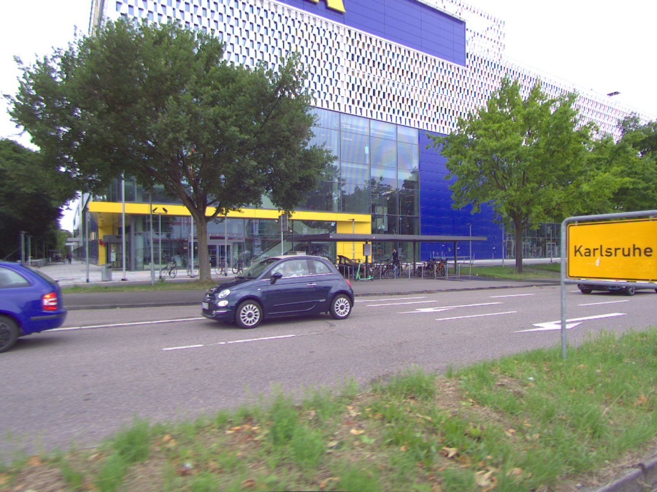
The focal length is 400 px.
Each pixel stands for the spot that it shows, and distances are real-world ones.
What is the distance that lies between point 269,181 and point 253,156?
9.11ft

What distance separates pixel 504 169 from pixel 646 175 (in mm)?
14555

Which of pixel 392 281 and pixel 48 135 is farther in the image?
pixel 392 281

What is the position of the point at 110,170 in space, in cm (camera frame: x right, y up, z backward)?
(-899, 300, -1634)

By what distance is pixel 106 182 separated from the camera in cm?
1978

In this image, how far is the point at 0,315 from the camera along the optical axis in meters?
5.89

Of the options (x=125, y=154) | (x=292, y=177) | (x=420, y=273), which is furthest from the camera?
(x=420, y=273)

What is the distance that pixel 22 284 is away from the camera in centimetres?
623

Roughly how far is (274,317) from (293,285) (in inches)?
37.2

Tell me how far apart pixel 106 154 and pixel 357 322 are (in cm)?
1251

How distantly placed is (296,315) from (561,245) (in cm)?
602

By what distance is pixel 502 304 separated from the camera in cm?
1191

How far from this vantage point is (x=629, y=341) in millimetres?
5470

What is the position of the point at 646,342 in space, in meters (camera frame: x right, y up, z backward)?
(4.24, -1.24, -5.58)

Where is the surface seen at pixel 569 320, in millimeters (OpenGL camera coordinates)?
(5026, -1490, -8646)

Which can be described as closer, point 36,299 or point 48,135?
point 36,299

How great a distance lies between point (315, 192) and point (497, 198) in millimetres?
29598

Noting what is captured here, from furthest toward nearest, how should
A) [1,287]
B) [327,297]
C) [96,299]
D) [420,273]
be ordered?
1. [420,273]
2. [96,299]
3. [327,297]
4. [1,287]

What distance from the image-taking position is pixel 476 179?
1165 inches

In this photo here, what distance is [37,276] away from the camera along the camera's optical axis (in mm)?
6411

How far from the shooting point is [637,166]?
35.7 meters

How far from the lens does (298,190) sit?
65.9ft

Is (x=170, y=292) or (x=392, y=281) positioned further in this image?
(x=392, y=281)
